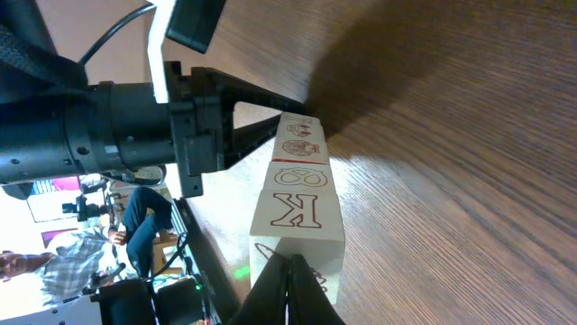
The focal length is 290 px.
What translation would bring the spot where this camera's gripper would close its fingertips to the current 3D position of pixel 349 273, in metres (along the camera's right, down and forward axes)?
(0.048, 0.050, 0.125)

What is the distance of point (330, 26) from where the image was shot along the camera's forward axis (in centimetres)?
20.8

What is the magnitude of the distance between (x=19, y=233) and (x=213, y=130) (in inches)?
105.26

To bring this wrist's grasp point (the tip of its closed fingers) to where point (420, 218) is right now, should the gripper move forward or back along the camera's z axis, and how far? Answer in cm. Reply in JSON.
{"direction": "forward", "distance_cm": 7.3}

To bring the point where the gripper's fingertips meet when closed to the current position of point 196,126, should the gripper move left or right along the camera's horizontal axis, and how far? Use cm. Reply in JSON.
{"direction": "left", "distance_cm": 5.1}

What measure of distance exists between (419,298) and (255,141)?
152 mm

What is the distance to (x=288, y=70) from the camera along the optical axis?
25.3 cm

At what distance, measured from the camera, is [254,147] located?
0.229 m

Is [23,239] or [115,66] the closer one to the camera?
[115,66]

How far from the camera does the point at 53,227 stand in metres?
2.108

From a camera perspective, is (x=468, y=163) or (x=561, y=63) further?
(x=468, y=163)

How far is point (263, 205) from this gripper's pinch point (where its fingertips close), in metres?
0.023

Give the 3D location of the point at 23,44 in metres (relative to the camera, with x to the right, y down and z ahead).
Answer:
(-0.123, -0.055, 0.137)

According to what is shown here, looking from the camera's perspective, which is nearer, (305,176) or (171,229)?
(305,176)

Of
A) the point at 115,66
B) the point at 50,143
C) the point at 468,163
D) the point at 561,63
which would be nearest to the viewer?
the point at 561,63

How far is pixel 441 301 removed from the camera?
6.40 inches

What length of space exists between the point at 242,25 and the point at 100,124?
0.195m

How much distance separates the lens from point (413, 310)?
0.178 m

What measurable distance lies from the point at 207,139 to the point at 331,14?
4.88 inches

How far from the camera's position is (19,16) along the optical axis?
13.3 centimetres

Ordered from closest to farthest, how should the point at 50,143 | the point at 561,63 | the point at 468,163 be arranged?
the point at 561,63 < the point at 468,163 < the point at 50,143

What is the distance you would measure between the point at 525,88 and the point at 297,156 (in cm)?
10.2

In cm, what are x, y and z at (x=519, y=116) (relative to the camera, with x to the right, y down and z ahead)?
(10.1, -2.0, 12.5)

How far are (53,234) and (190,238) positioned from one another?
2282mm

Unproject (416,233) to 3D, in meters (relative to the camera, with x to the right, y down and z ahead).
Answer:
(0.076, 0.042, 0.171)

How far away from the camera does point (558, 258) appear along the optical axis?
0.119 metres

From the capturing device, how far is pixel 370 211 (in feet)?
0.646
